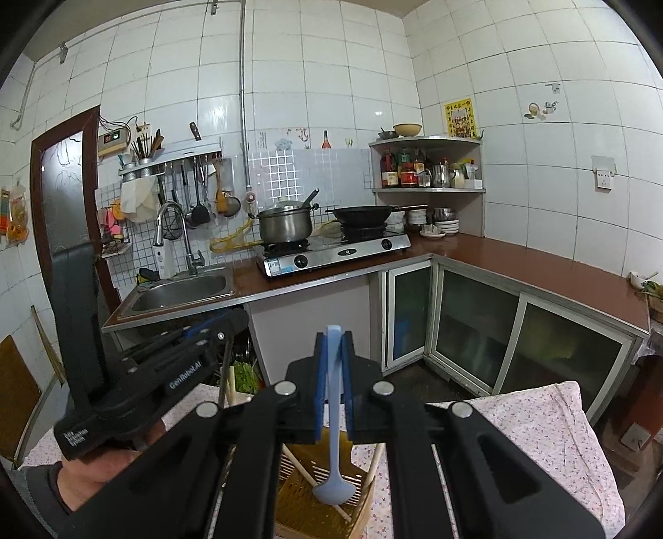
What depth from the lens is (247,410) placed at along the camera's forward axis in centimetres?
7.0

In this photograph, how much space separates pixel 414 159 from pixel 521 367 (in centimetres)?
137.2

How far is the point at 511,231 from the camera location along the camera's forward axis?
126.7cm

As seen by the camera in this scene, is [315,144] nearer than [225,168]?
No

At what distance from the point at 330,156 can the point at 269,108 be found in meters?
0.50

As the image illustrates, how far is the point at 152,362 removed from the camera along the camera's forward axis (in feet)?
0.39

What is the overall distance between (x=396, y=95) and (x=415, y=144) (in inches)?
20.42

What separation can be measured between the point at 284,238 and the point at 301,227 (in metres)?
0.09

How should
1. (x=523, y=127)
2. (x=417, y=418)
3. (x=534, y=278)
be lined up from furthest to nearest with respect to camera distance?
(x=523, y=127)
(x=534, y=278)
(x=417, y=418)

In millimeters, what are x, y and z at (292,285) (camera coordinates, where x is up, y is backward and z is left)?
(-47, -949, 150)

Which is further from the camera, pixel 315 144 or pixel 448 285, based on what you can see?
pixel 315 144

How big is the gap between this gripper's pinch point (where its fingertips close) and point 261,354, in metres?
0.97

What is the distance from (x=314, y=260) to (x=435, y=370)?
39.36 inches

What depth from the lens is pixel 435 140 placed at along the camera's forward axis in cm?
131.8

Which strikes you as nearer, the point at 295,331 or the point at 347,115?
the point at 295,331

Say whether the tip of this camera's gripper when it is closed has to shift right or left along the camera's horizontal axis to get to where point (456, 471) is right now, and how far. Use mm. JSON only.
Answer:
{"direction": "right", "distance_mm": 35}

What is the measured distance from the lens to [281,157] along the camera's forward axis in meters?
1.35

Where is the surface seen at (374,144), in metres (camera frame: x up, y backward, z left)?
(0.840, -1.516, -0.280)

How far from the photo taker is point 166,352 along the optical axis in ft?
0.44

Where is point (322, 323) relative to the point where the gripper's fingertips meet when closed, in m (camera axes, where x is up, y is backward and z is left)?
(-0.193, -1.003, 0.047)

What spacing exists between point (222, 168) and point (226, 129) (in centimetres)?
24.3

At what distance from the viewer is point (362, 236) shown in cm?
124.4

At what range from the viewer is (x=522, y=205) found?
45.23 inches

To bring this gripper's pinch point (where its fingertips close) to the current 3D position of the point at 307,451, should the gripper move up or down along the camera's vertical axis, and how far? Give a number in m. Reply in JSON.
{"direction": "down", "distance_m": 0.124}

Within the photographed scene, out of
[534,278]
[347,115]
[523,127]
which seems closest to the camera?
[534,278]

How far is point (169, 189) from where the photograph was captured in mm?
1111

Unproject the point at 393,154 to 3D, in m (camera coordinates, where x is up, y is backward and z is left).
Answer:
(0.786, -1.537, -0.410)
